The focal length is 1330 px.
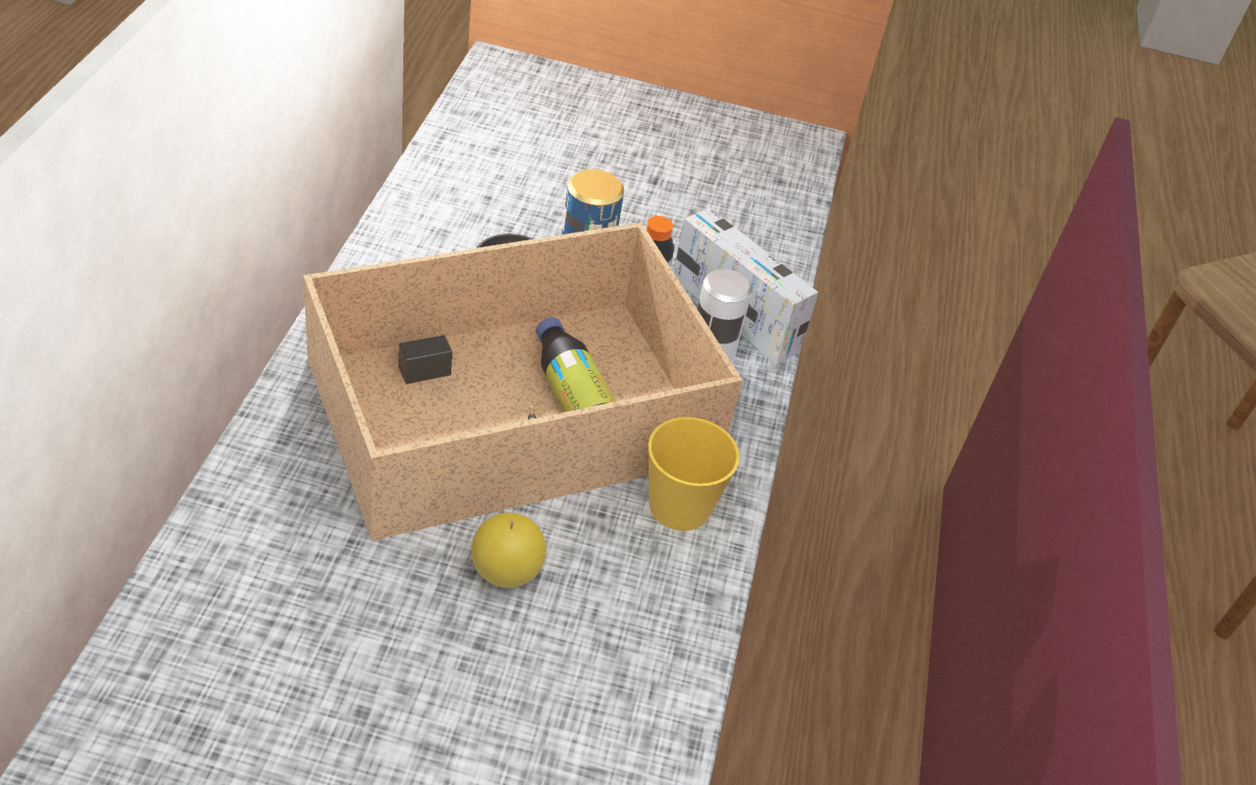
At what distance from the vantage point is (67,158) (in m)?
1.147

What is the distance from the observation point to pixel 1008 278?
2.821m

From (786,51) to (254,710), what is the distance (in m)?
1.158

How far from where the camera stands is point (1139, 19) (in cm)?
372.1

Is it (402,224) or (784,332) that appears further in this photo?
(402,224)

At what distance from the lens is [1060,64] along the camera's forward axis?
3509 mm

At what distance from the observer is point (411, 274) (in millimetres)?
1403

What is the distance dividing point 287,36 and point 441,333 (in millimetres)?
405

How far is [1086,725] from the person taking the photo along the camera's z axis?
4.207ft

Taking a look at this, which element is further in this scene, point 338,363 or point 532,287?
point 532,287

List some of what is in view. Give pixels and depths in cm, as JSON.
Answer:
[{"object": "box", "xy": [769, 280], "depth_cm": 149.2}, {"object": "bottle", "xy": [570, 368], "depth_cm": 140.6}]

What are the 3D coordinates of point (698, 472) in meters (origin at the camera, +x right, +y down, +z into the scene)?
(0.072, 0.082, 1.367)

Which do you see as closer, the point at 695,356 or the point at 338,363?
the point at 338,363

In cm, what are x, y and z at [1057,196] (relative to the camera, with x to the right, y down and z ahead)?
(99.2, -45.3, 306.5)

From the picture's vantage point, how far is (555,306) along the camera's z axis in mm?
1525

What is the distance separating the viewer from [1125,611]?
125.7cm

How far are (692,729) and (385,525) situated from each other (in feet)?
1.147

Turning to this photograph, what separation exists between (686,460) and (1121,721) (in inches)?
18.77
